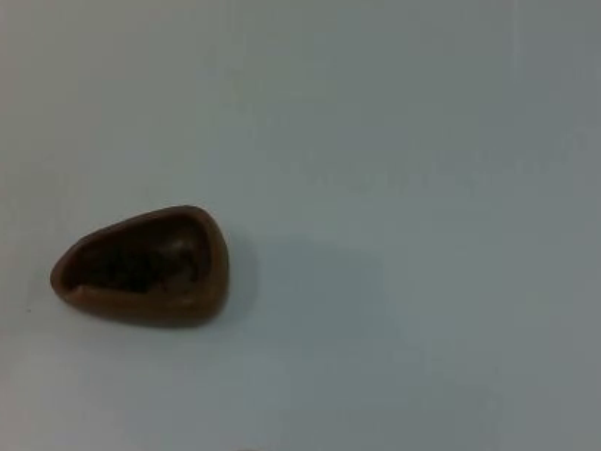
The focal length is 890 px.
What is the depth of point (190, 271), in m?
0.506
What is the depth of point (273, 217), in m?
0.538
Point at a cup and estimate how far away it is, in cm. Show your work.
Pixel: (145, 268)
Edge pixels: (55, 266), (229, 266)
Size in the image = 229 − 55 = 174 px
True size ≈ 9.3 cm
Depth = focal length × true size / size in the image = 890 × 9.3 / 174 = 47.6 cm
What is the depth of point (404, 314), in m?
0.489
